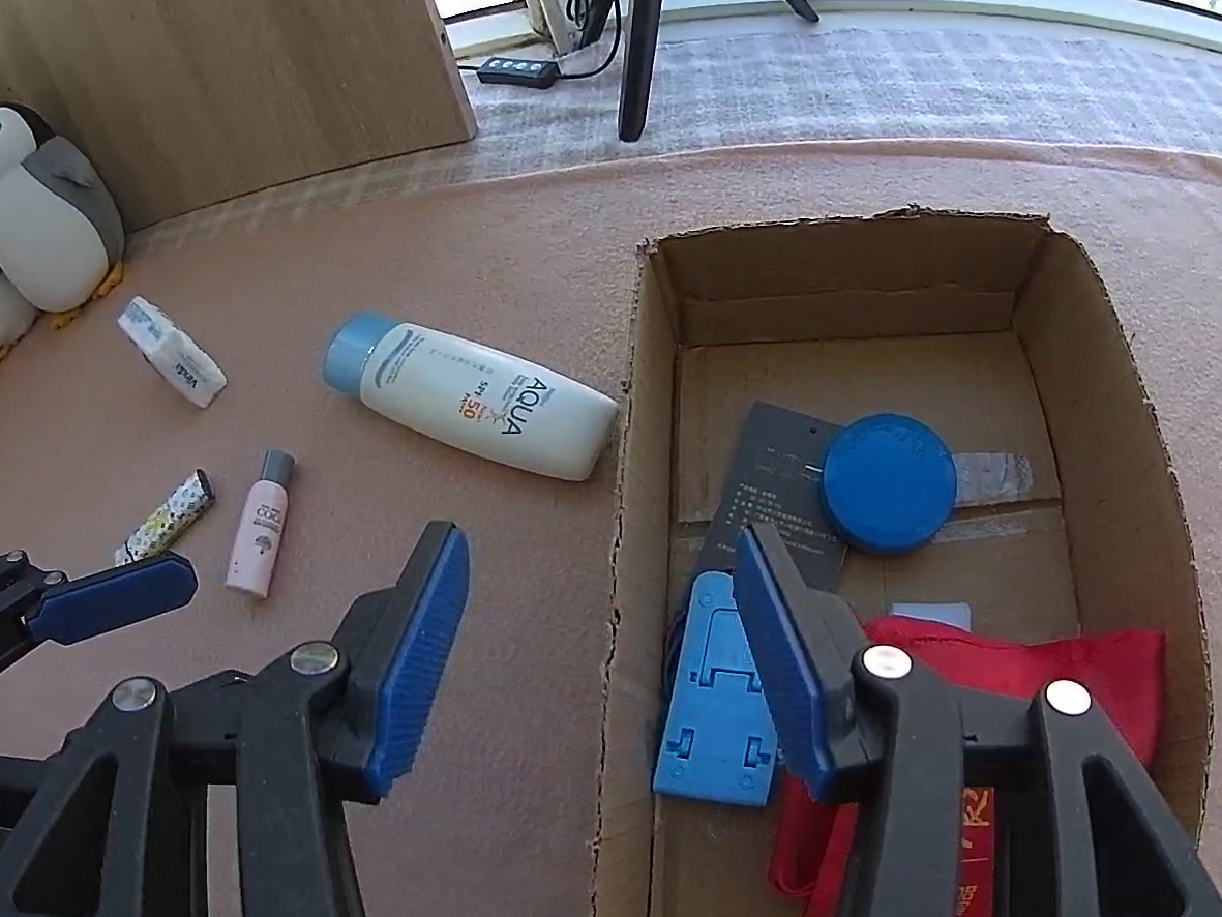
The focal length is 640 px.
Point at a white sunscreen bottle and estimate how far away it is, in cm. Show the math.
Pixel: (471, 407)
Edge pixels: (448, 445), (486, 345)
Span in the image = sqrt((486 - 448)^2 + (445 - 345)^2) = 107 px
True span: about 4.5 cm
Distance from the camera = focal length * true span / span in the image = 640 * 4.5 / 107 = 26.9 cm
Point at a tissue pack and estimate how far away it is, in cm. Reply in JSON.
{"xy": [172, 364], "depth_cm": 29.7}
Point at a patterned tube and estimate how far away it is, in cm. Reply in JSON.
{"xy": [166, 530], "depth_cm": 27.4}
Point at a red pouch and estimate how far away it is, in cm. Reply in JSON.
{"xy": [1106, 676], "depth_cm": 12.8}
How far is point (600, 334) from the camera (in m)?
0.289
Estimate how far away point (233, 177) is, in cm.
44.3
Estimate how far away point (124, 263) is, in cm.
46.5
